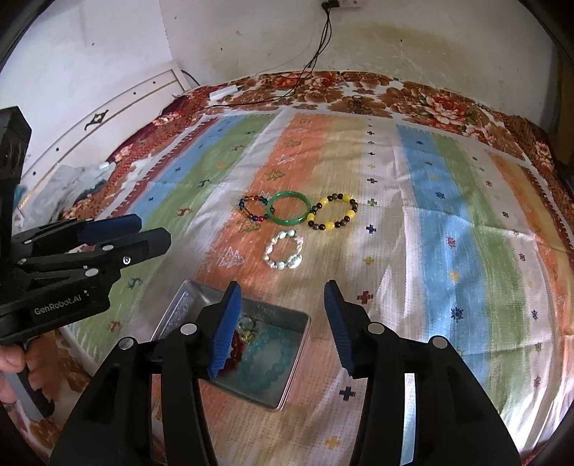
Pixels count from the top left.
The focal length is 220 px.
| Distance (the spot at [408, 357], the spot at [380, 251]) (cm) | 24.7 |
| the spot at [399, 398] camera depth (cm) | 4.3 |
| depth gap the spot at [354, 102] vs the spot at [280, 291] (cm) | 39.9 |
| farther one between the spot at [376, 169] and the spot at [408, 357] | spot at [376, 169] |
